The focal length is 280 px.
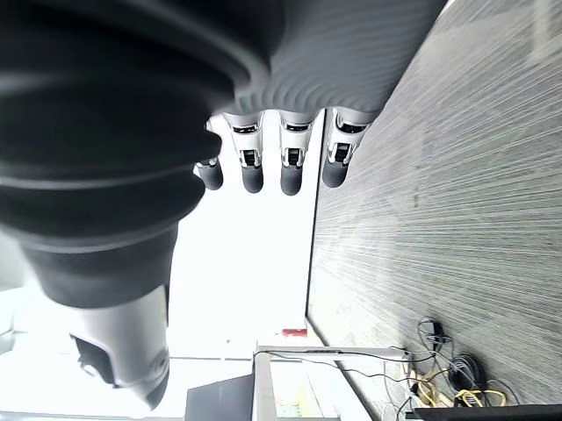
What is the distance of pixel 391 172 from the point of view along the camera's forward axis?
1350 mm

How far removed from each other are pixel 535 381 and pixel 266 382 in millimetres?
699

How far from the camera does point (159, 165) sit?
71 millimetres

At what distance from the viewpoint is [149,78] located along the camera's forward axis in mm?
63

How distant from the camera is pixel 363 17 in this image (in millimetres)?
72

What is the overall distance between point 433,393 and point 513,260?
501mm

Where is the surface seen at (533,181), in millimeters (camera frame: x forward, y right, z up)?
(663, 647, 105)

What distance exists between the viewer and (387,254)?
4.239 feet

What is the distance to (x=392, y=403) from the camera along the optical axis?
1142mm

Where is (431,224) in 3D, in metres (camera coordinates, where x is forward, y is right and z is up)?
(1.019, 0.607, 0.000)

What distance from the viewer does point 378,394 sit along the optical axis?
4.139 ft

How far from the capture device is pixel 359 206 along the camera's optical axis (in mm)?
1668

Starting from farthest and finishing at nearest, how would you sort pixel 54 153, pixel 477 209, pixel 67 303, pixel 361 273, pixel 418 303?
pixel 361 273
pixel 418 303
pixel 477 209
pixel 67 303
pixel 54 153

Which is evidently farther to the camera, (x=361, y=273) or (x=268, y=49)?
(x=361, y=273)

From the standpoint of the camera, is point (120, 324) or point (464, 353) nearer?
point (120, 324)

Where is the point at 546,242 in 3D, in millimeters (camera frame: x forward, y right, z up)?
(625, 642, -40)

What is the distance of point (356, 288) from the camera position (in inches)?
62.48

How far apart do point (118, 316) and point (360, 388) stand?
65.06 inches

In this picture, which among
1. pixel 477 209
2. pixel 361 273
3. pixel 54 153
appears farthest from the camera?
pixel 361 273

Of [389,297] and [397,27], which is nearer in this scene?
[397,27]

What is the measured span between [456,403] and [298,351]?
50.5 centimetres

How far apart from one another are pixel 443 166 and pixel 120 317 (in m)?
1.149

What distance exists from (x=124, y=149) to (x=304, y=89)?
0.065 meters
